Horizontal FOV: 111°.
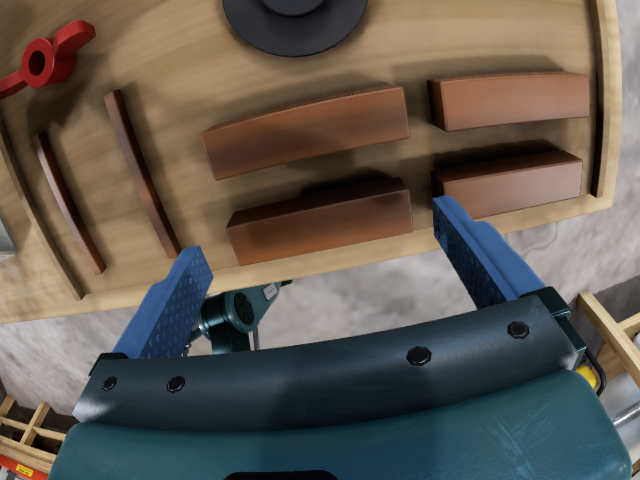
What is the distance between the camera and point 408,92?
0.16 m

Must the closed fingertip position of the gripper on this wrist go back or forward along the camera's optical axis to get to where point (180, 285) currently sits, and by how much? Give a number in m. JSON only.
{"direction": "back", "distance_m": 0.026}

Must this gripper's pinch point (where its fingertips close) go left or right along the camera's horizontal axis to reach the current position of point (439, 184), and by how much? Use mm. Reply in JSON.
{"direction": "right", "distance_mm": 66}

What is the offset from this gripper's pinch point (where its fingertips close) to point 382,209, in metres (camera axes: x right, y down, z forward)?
(0.034, -0.016, 0.016)

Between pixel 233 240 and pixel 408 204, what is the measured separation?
0.314 feet

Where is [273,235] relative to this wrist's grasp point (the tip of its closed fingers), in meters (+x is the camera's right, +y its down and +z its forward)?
(-0.023, -0.002, 0.022)

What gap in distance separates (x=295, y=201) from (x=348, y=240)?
0.04 m

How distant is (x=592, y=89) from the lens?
14.9cm

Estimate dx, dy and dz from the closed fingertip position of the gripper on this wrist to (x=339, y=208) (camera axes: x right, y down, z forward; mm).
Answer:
(12, -16, 15)

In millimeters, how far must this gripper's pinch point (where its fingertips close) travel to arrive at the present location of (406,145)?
75

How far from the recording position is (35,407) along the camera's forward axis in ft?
6.42

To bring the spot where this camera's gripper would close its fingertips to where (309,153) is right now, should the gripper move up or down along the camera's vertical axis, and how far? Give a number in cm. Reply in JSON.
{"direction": "up", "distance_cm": 4.1}

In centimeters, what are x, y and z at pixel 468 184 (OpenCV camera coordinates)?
(7.9, -2.9, 16.2)

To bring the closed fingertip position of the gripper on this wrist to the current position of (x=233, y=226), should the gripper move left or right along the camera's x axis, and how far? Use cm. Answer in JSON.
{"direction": "left", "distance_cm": 4.4}

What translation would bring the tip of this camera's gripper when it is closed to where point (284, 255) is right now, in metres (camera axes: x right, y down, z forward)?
(-0.018, 0.009, 0.028)

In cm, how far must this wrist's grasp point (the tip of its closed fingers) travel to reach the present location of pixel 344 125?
5.5

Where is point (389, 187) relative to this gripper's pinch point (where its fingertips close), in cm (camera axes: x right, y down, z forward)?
(3.9, -2.8, 1.8)

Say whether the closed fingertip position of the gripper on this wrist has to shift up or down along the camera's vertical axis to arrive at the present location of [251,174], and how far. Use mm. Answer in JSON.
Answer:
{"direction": "up", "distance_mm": 37}

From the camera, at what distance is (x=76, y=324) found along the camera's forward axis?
4.452 ft

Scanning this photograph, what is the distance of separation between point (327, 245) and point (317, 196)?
0.090 ft
